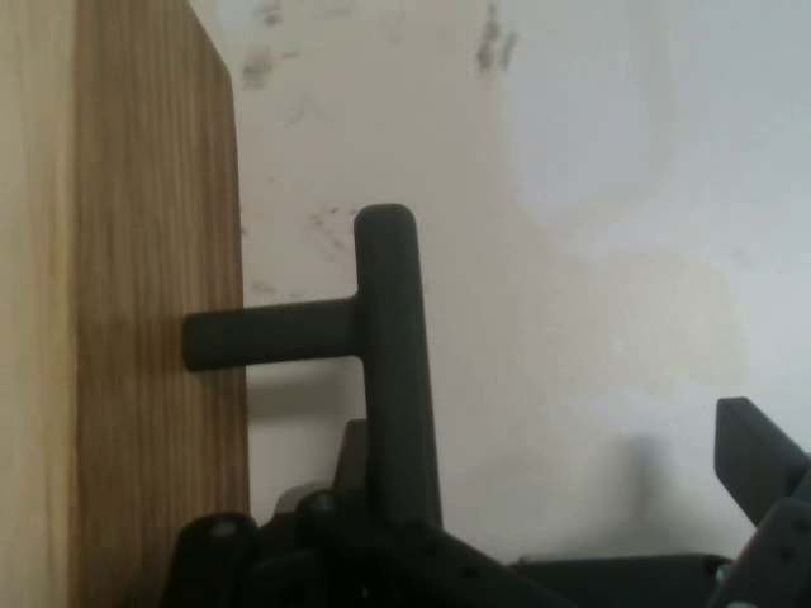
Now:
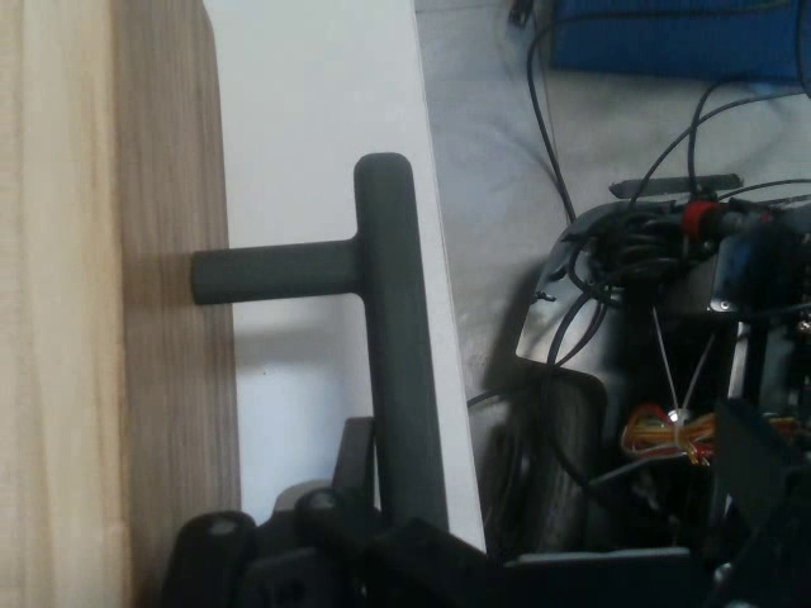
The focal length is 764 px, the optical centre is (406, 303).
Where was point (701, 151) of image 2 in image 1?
out of view
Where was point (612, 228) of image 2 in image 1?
out of view
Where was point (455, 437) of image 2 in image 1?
out of view
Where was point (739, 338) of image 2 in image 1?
out of view
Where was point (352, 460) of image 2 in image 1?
on the gripper
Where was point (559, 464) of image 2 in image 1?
out of view
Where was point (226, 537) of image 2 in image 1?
on the gripper
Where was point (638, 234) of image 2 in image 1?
out of view
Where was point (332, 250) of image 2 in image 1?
moved
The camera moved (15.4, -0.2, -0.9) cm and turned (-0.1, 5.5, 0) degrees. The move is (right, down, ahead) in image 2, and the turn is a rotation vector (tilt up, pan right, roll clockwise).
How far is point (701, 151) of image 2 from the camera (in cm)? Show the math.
Same point in image 1: out of view, so can't triangulate
Estimated depth ≈ 84.8 cm
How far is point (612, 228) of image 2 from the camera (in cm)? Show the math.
Same point in image 1: out of view, so can't triangulate
Estimated depth ≈ 65.4 cm
